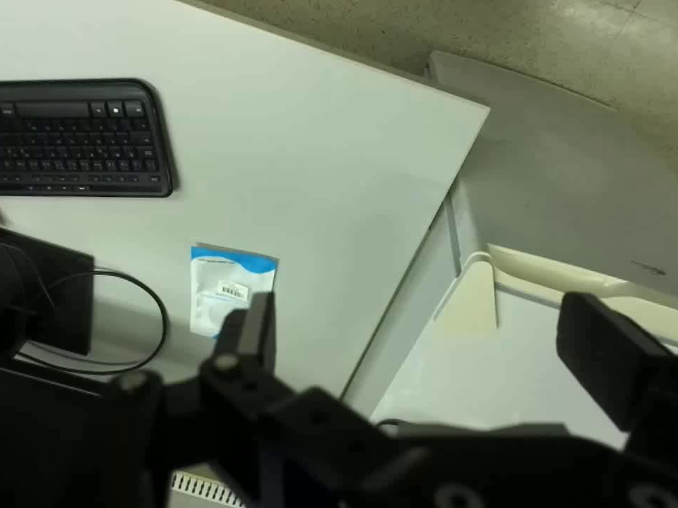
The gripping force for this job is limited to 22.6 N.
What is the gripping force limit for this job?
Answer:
The gripping force limit for this job is 22.6 N.
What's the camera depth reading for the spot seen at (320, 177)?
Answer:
74.2 centimetres
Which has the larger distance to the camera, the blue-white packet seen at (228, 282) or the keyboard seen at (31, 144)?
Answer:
The blue-white packet
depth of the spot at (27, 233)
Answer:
86.6 centimetres
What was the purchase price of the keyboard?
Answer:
The purchase price of the keyboard cannot be determined from the photo.
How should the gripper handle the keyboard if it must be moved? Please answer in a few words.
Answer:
Grip its edges, avoiding the keys.
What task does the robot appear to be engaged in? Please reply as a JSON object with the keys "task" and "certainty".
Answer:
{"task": "possibly approaching a small item on the table to pick it up", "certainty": "low"}
